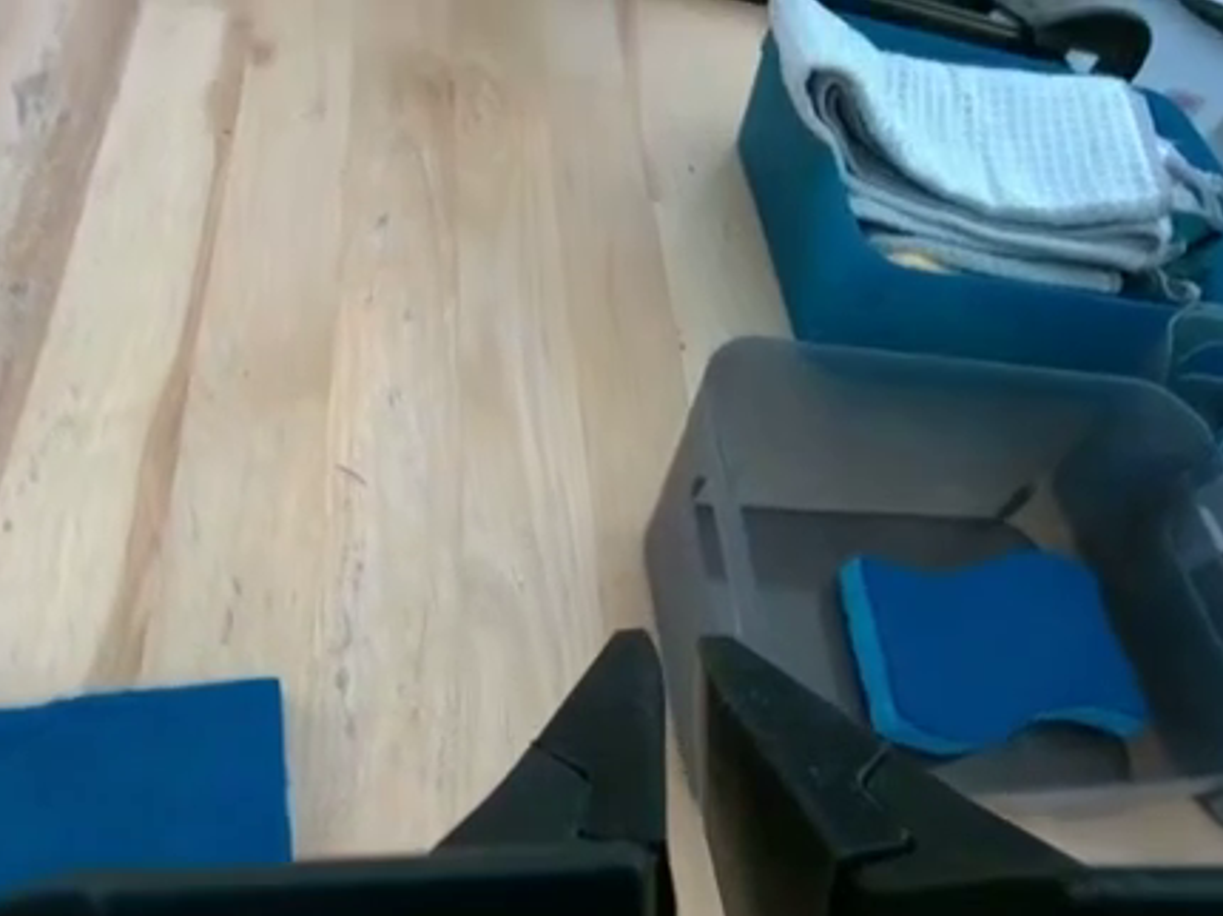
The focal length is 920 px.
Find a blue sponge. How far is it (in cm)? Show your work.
Location: (985, 650)
Edges: (983, 565), (1002, 740)
Span in pixels = √((1002 − 983)² + (740 − 565)²) = 176 px
Physical span ≈ 6.5 cm
Depth = focal length × physical span ÷ span in pixels = 920 × 6.5 ÷ 176 = 34.0 cm
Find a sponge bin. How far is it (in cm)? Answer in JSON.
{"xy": [922, 462], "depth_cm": 34.6}
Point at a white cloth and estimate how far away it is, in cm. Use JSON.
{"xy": [1016, 177], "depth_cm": 40.1}
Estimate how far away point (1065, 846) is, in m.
0.313
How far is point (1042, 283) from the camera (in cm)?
37.2
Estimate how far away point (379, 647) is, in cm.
28.3
